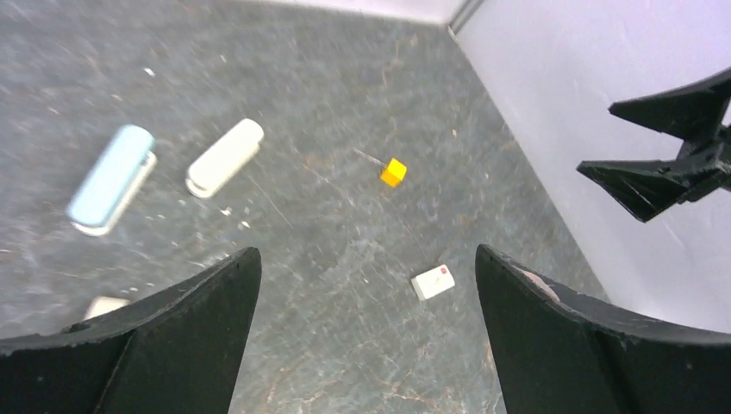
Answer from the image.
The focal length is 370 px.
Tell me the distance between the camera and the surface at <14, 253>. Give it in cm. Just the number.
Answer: 31.5
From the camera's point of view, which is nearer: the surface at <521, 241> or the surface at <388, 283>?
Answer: surface at <388, 283>
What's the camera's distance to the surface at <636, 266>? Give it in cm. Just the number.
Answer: 67.2
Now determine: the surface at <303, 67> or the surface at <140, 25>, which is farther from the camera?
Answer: surface at <303, 67>
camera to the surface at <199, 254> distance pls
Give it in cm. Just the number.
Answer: 38.4
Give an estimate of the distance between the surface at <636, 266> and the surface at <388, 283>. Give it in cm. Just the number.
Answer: 50.2
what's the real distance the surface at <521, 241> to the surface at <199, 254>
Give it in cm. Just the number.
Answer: 50.0
